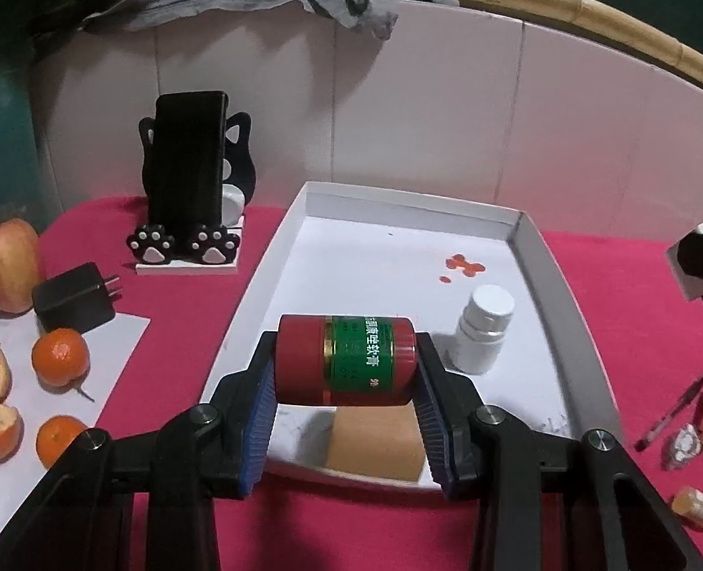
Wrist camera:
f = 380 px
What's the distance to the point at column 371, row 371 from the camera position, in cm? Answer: It's about 10.3 centimeters away.
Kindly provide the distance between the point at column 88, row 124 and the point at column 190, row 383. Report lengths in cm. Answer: 35.9 centimeters
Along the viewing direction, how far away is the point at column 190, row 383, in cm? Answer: Roughly 24.0 centimeters from the viewpoint.
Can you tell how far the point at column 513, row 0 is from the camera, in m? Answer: That's 0.309 meters.
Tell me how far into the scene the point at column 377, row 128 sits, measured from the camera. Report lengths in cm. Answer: Roughly 37.8 centimeters from the viewpoint.
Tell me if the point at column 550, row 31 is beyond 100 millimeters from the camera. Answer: Yep
